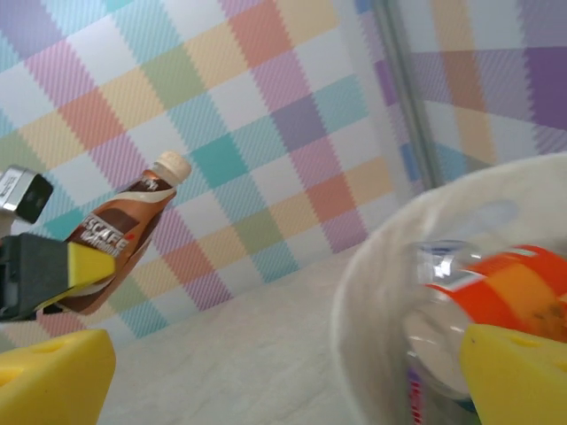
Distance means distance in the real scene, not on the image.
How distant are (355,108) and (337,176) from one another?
0.142 meters

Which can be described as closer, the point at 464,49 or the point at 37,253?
the point at 37,253

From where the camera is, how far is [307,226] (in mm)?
775

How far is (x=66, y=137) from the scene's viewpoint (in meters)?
0.651

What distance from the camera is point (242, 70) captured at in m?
0.634

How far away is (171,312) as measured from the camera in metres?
0.834

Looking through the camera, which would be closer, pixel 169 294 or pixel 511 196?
pixel 511 196

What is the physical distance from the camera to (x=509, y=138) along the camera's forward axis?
456 millimetres

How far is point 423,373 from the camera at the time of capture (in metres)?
0.199

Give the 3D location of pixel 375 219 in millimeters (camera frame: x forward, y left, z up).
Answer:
(784, -216, -12)

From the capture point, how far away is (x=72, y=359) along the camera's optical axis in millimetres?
77

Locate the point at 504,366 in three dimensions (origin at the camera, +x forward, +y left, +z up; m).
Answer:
(0.076, -0.049, -0.033)

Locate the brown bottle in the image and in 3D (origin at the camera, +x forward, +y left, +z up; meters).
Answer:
(120,232), at (0.302, 0.139, -0.016)

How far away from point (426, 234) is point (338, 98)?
460mm

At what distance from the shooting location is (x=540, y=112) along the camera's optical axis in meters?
0.385

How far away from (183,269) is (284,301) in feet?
0.800

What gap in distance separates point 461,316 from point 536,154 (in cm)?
35.8

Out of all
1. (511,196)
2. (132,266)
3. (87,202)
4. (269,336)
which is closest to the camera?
(511,196)
